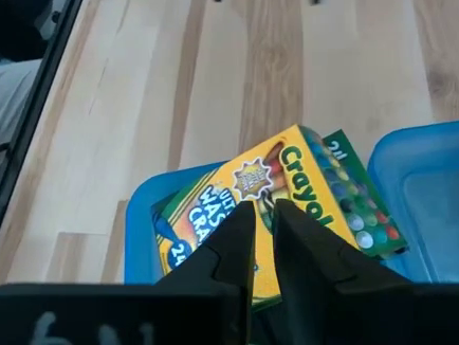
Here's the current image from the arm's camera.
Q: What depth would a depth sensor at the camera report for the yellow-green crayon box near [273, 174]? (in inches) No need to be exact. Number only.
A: 7
